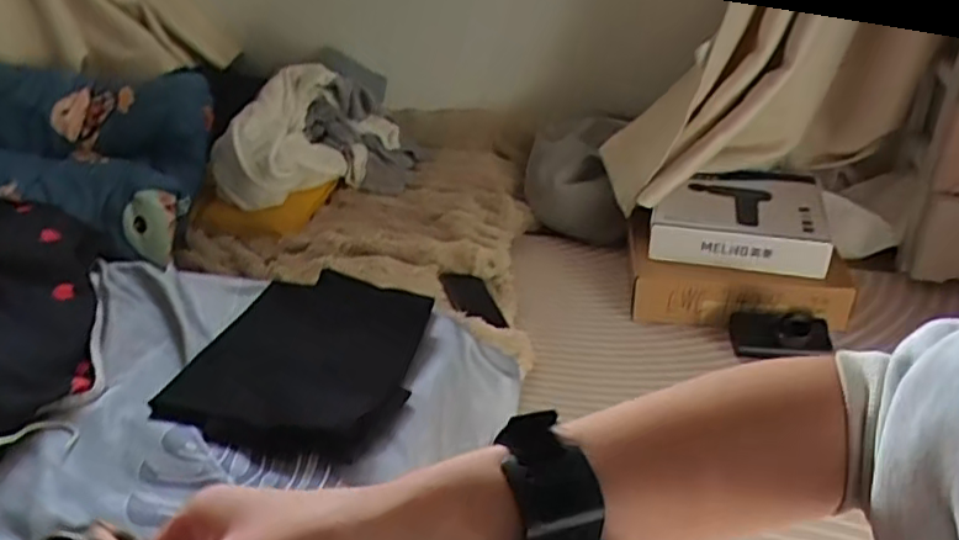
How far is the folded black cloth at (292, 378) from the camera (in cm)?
84.3
